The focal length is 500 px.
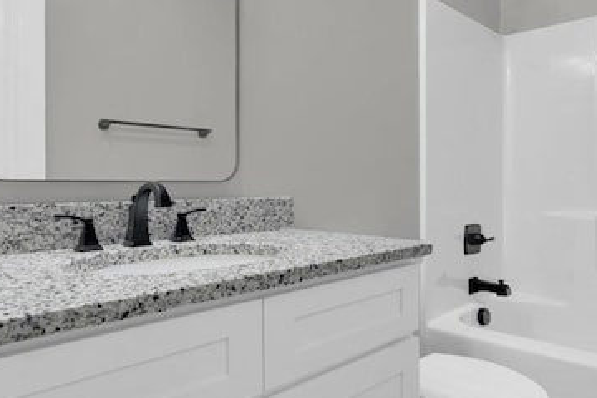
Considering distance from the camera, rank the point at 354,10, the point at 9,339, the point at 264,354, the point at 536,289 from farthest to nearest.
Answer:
1. the point at 536,289
2. the point at 354,10
3. the point at 264,354
4. the point at 9,339

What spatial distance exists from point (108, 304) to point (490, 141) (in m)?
2.15

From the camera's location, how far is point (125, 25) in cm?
126

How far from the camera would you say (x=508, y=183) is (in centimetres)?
250

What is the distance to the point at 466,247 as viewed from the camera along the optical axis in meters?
2.21

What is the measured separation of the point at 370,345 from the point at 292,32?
3.28 ft

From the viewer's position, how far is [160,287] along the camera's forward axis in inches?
28.4

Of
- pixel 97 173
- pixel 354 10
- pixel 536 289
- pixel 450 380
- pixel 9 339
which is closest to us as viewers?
pixel 9 339

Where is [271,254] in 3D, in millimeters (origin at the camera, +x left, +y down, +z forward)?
(56, 125, 1174)

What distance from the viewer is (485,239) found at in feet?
7.22

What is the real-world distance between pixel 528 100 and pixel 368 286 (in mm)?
1873

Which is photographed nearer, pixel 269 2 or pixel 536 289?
pixel 269 2

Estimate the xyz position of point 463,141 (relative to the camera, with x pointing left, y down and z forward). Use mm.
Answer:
(-764, -264, 2214)

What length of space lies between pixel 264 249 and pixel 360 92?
0.82 meters

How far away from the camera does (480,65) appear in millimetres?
2308

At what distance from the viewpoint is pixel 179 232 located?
1258 millimetres

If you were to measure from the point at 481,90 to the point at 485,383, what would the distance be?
4.72ft

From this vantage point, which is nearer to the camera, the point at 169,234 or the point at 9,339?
the point at 9,339

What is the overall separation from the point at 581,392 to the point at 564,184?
3.47 feet

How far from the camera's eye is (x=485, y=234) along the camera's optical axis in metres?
2.35

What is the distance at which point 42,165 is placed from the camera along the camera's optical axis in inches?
45.3

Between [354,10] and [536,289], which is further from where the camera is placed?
[536,289]

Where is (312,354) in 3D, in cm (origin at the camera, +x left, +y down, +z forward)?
(-3, 28, 91)
